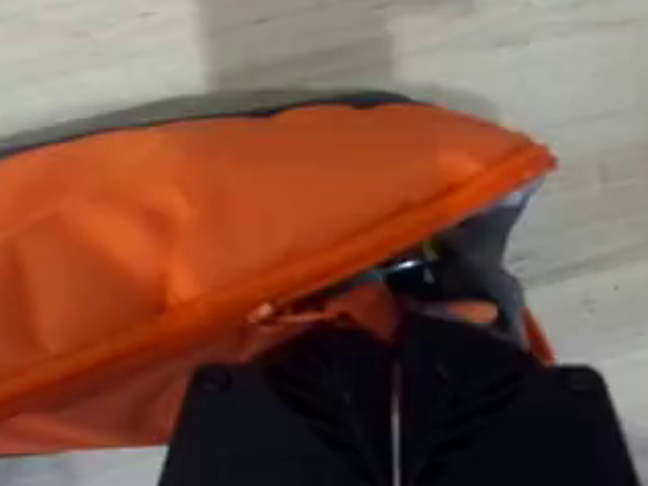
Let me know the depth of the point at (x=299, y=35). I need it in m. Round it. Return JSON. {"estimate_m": 0.24}
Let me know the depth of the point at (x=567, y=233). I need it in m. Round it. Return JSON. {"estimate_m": 0.28}
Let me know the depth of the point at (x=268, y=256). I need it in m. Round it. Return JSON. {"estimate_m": 0.19}
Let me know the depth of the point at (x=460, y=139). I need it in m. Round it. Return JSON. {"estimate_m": 0.20}
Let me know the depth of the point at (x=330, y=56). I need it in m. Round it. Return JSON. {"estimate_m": 0.25}
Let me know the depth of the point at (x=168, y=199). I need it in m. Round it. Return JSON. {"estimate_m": 0.20}
